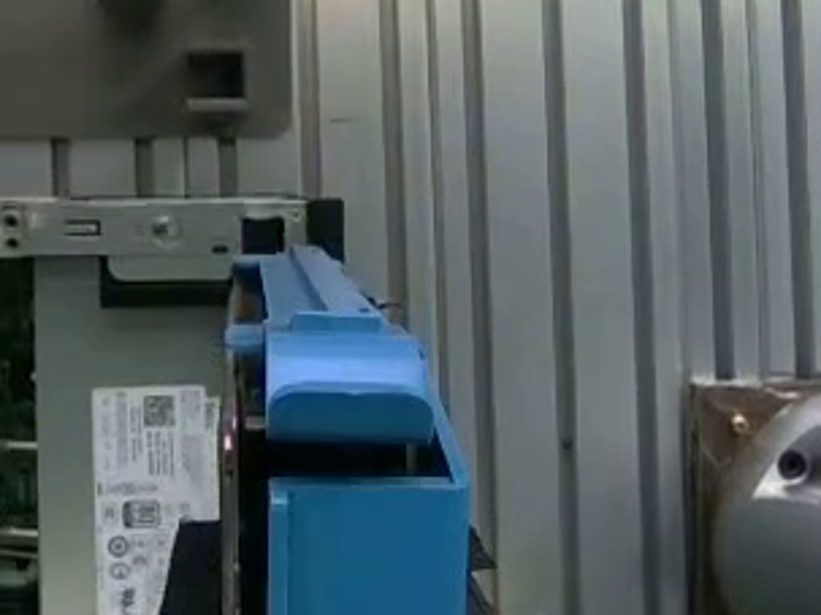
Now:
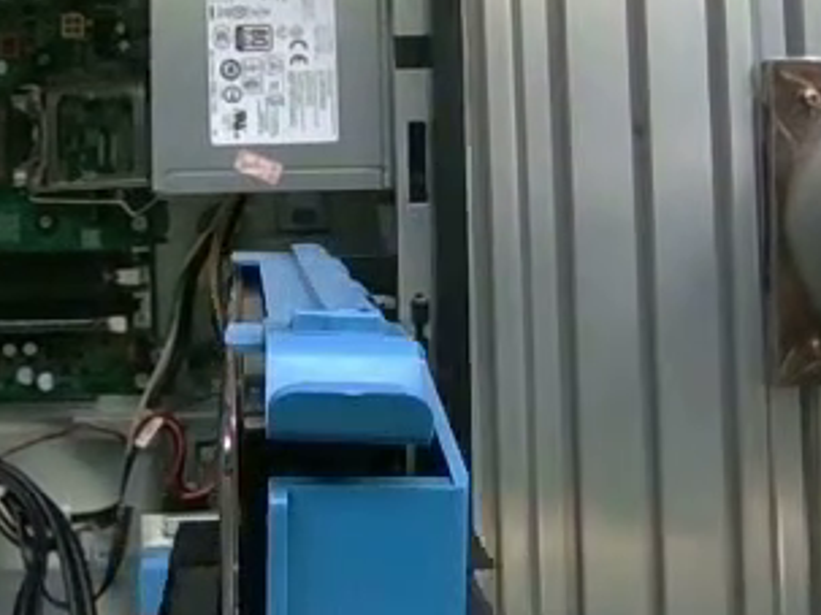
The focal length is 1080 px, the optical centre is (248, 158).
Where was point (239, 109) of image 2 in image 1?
[127, 586]
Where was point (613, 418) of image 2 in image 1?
out of view
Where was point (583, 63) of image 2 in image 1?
[510, 386]
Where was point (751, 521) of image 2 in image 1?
out of view
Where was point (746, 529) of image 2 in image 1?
out of view
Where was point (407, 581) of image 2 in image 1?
moved
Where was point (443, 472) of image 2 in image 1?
on the gripper
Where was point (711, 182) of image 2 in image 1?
[638, 504]
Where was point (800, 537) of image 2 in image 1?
out of view
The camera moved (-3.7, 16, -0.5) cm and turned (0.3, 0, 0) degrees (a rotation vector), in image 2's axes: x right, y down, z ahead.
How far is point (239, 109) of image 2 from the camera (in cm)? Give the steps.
In image 1: (127, 586)
Lens distortion: small
Without the rotation = (127, 586) rotated by (-0.3, 0, 0) degrees = (127, 593)
Parallax in y = 593 − 109 = 484 px
Pixels from centre = 593 − 158 = 435 px
Depth = (focal length × move down − pixels from centre × move ahead) / parallax = (1080 × 16 − 435 × (-0.5)) / 484 = (17280 − (-217.5)) / 484 = 17497.5 / 484 = 36.2 cm
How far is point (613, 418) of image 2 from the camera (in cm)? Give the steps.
In image 1: out of view, so can't triangulate
Depth ≈ 52.0 cm
